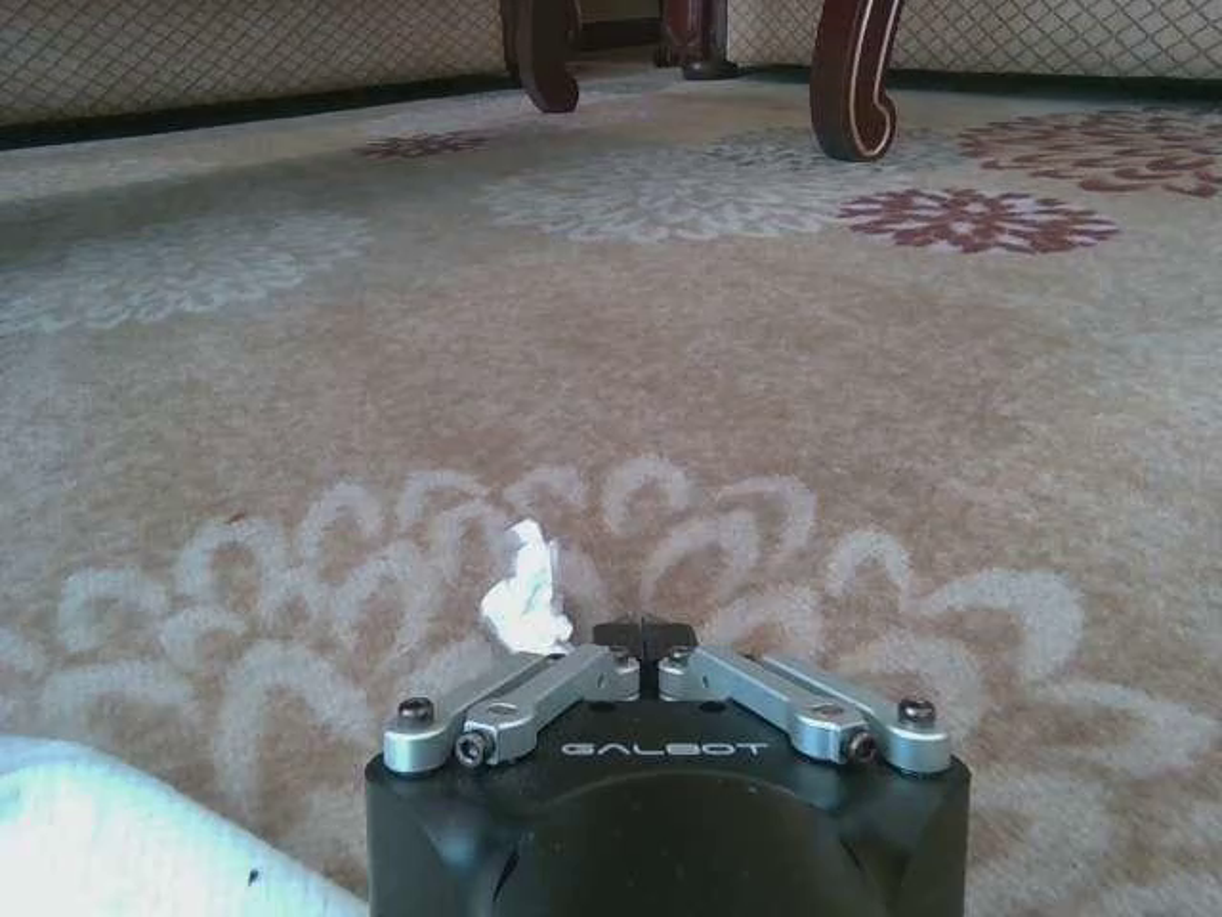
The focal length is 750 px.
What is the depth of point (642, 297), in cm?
51.0
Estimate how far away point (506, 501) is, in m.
0.31
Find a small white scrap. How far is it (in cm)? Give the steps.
Position in the image: (524, 610)
Edges: (486, 596), (556, 584)
Size in the image = sqrt((556 - 486)^2 + (596 - 584)^2) = 71 px
Real size ≈ 2.4 cm
Depth = focal length * real size / size in the image = 750 * 2.4 / 71 = 25.4 cm
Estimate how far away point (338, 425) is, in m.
0.38
